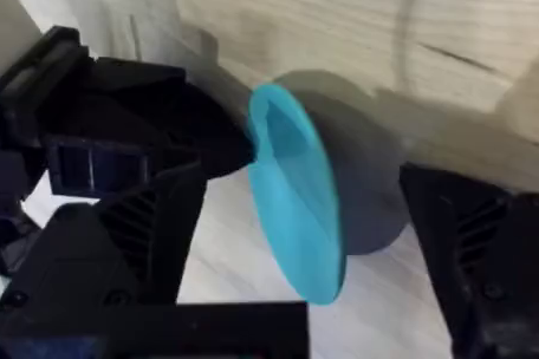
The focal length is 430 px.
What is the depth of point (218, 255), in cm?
35.3
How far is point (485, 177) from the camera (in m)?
0.19
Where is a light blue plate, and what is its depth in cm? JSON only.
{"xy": [289, 170], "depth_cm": 24.0}
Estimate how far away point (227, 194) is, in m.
0.31
